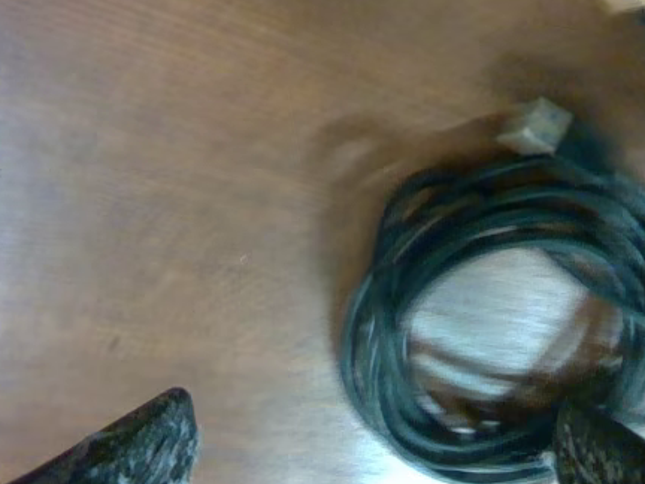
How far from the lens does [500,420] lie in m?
0.199

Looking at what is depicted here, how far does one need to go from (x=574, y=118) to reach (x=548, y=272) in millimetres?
57

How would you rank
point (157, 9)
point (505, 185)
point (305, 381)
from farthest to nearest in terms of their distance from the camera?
point (305, 381) → point (505, 185) → point (157, 9)

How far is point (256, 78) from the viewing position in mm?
141

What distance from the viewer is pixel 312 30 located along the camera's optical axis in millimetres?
137

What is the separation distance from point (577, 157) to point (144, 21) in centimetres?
13.7

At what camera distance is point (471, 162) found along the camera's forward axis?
6.07 inches

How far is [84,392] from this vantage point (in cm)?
17.5

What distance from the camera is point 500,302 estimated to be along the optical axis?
176 millimetres

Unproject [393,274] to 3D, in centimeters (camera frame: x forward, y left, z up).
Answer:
(16.3, -2.4, -1.1)

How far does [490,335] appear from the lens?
0.181 meters

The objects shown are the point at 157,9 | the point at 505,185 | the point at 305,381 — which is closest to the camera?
the point at 157,9

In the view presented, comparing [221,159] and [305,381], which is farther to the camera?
[305,381]

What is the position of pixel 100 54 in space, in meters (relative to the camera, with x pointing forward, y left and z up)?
(0.136, 0.058, 0.049)

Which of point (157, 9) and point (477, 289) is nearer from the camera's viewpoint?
point (157, 9)

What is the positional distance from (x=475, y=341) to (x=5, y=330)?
0.159 metres

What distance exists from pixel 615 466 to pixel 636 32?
0.447ft

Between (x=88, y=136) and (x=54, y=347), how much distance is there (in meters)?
0.071

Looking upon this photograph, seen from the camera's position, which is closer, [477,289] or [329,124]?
[329,124]

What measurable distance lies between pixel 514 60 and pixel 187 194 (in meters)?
0.108

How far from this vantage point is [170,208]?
15.3 centimetres

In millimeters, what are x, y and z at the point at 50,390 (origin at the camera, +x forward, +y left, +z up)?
(174, 91, -50)

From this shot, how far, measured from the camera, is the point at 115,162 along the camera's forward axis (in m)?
0.147
